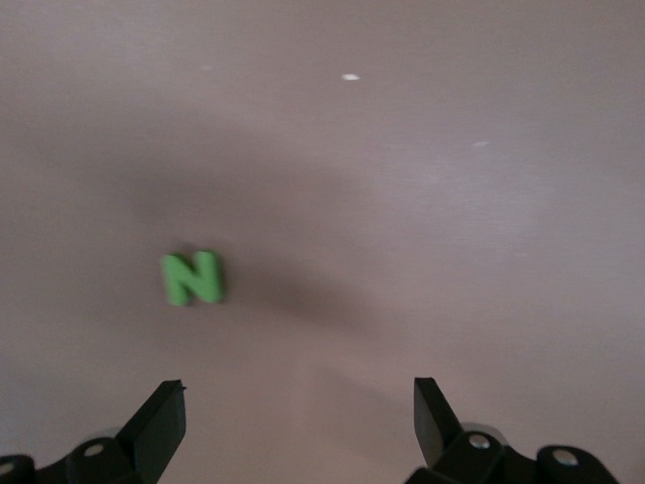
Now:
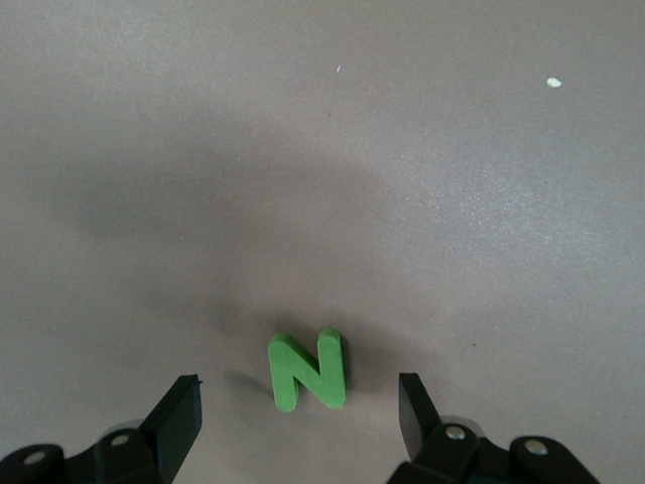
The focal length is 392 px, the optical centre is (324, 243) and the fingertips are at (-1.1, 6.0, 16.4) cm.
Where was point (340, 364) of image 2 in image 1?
[215, 273]
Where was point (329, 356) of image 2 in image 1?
[205, 265]
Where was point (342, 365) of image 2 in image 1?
[217, 274]
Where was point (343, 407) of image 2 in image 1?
[218, 303]
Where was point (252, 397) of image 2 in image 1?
[144, 288]
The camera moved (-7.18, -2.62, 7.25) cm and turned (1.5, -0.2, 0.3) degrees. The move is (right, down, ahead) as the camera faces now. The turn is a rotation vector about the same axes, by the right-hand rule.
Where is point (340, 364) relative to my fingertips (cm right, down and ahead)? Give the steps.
In image 1: (215, 273)
Lens distortion: small
Without the rotation = (215, 273) rotated by (-1.5, 0.2, -0.3) degrees = (216, 284)
Parallax in x = 216 - 340 = -124 px
Pixels from centre = 216 - 324 = -108 px
Depth = (focal length · move right - pixels from centre · move ahead) / parallax = (392 · (-7.18) - (-108) · 7.25) / (-124) = (-2814.56 - (-783)) / (-124) = -2031.56 / (-124) = 16.4 cm
Right of the camera = (x - centre x) · depth / focal length = (340 - 324) · 16.4 / 392 = 0.7 cm
Down from the camera = (y - centre y) · depth / focal length = (364 - 243) · 16.4 / 392 = 5.1 cm
Offset = (right, down, depth) - fingertips = (0.7, 5.1, 16.4) - (-1.1, 6.0, 16.4) = (1.8, -0.9, 0.0) cm
Would closing now pinch that exact spot? yes
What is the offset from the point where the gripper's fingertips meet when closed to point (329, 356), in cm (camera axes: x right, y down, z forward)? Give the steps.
In image 1: (205, 265)
Lens distortion: small
Without the rotation = (205, 265) rotated by (-1.5, 0.2, -0.3) degrees = (206, 276)
Parallax in x = 206 - 329 = -123 px
Pixels from centre = 206 - 324 = -118 px
Depth = (focal length · move right - pixels from centre · move ahead) / parallax = (392 · (-7.18) - (-118) · 7.25) / (-123) = (-2814.56 - (-855.5)) / (-123) = -1959.06 / (-123) = 15.9 cm
Right of the camera = (x - centre x) · depth / focal length = (329 - 324) · 15.9 / 392 = 0.2 cm
Down from the camera = (y - centre y) · depth / focal length = (356 - 243) · 15.9 / 392 = 4.6 cm
Offset = (right, down, depth) - fingertips = (0.2, 4.6, 15.9) - (-1.1, 6.0, 16.4) = (1.3, -1.4, -0.5) cm
Would closing now pinch that exact spot? maybe
